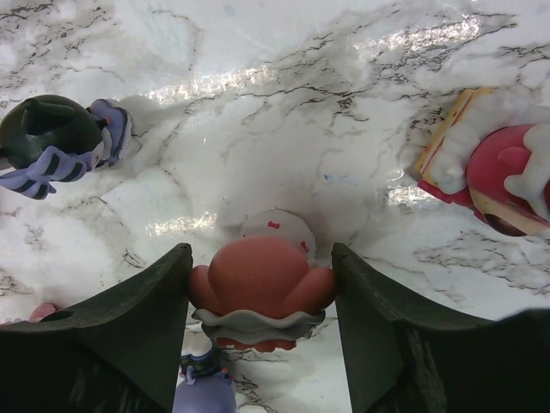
[request] Depth to the surface at (461, 156), please. I need it in cm.
[reply] It's about 11.1 cm away.
[request] What is the depth value of the surface at (15, 316) (cm)?
[reply] I'd say 21.5 cm.
[request] What distance is the surface at (211, 29) from the camera at (cm)?
[reply] Looks like 14.3 cm.
[request] Am I right that the surface at (53, 234) is closer to the camera than the surface at (223, 123), or not?
[reply] no
[request] Could you work out the distance between the surface at (246, 67) and the surface at (53, 234) (cm)?
[reply] Around 14.3 cm, point to point.
[request] Find the depth of the surface at (246, 67). I need it in cm.
[reply] That's 14.5 cm.
